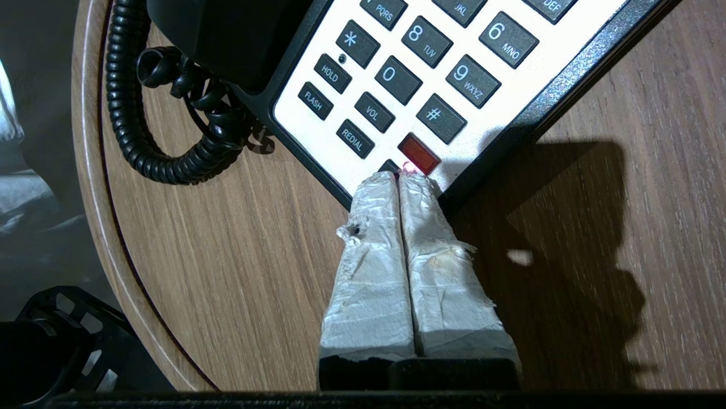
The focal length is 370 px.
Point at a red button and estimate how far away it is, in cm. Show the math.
Location: (414, 149)
Endpoints: (403, 139), (434, 168)
Size in pixels = sqrt((434 - 403)**2 + (168 - 139)**2) = 42 px
Real size ~ 1.5 cm
Depth = focal length * real size / size in pixels = 370 * 1.5 / 42 = 13.2 cm
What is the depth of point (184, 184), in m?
0.21
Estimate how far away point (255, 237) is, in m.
0.20
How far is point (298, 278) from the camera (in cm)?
18.7
